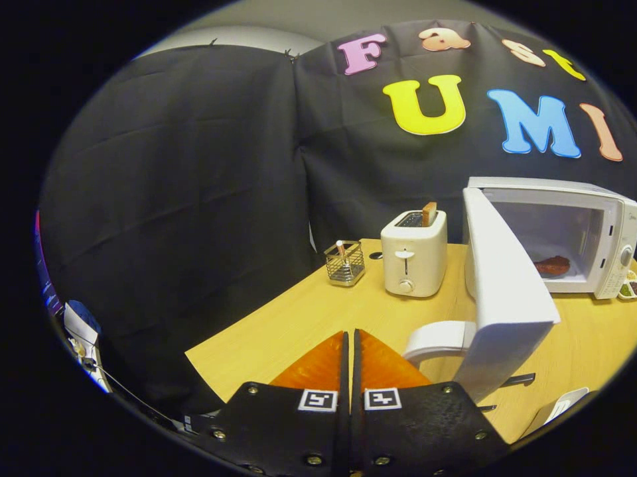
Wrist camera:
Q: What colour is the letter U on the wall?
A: The letter U is yellow.
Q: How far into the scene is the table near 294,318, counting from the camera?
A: about 44.5 cm
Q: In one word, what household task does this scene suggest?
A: Cooking
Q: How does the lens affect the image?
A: The wide-angle fisheye lens curves the scene and leaves dark corners.
